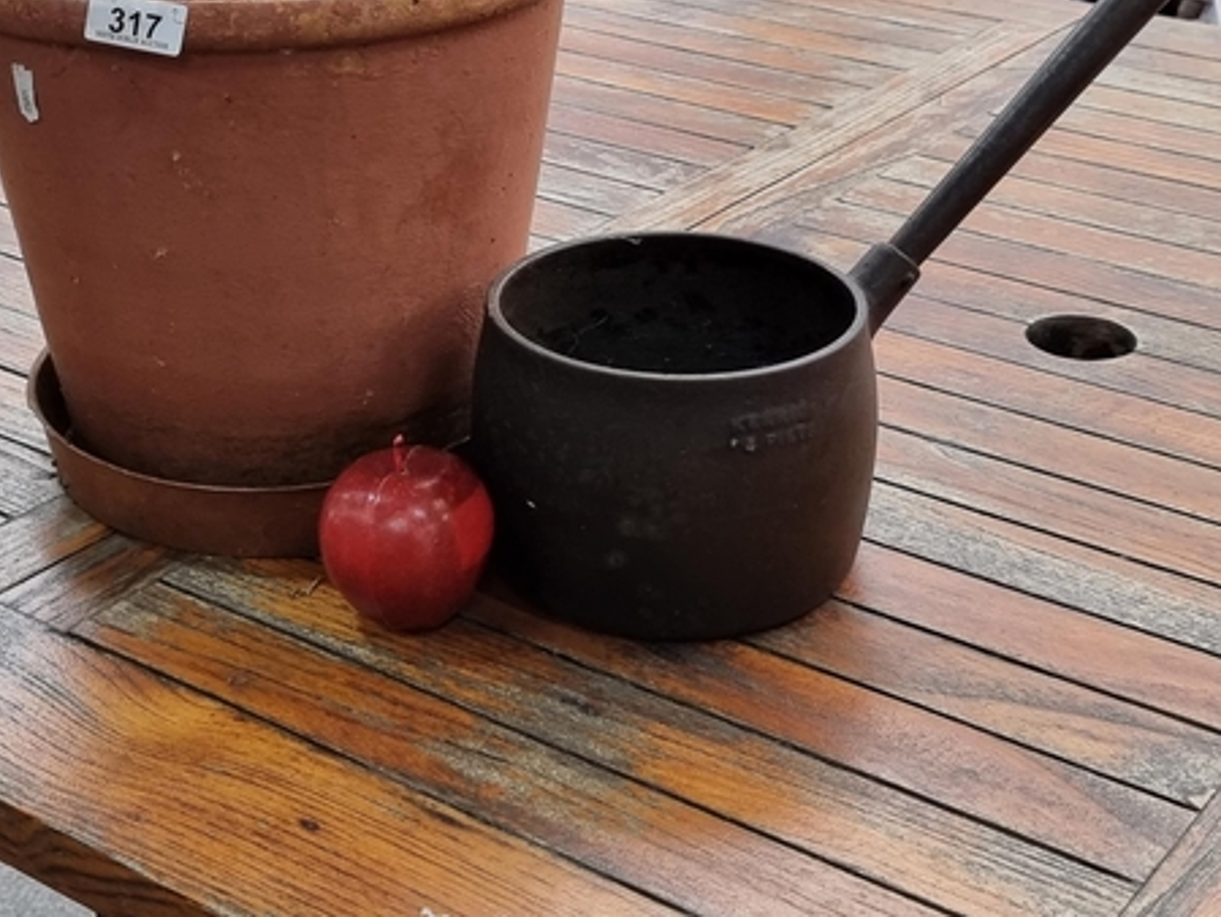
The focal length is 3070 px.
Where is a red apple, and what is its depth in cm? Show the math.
Location: (405, 535)
Opposite edges: (394, 628), (416, 446)
Size in the image = √((416 − 394)² + (628 − 446)²) = 183 px
Actual size ≈ 8.6 cm
Depth = focal length × actual size ÷ size in the image = 3070 × 8.6 ÷ 183 = 144.3 cm
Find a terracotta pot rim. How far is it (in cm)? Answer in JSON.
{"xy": [283, 12], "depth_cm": 140.7}
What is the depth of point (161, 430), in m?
1.526
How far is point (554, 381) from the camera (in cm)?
141.6
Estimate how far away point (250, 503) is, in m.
1.507
